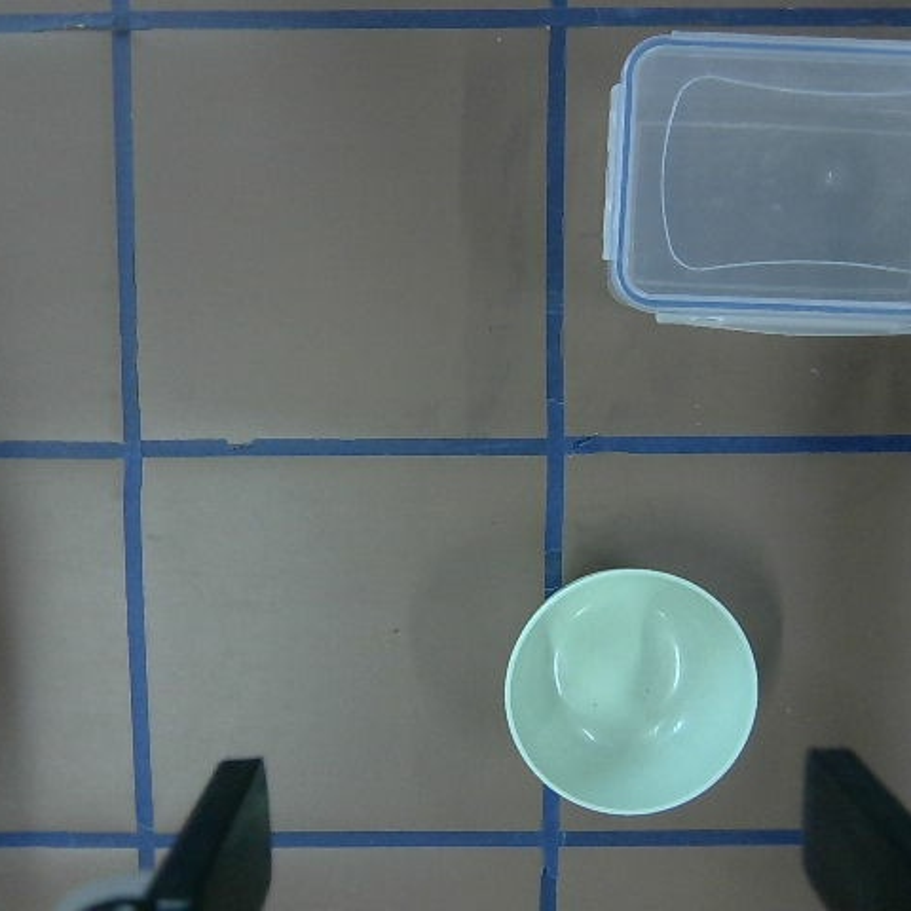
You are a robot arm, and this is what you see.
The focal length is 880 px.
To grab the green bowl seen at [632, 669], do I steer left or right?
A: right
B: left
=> A: right
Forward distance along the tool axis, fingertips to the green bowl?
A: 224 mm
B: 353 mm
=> B: 353 mm
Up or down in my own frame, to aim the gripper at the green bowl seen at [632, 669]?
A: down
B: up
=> A: down
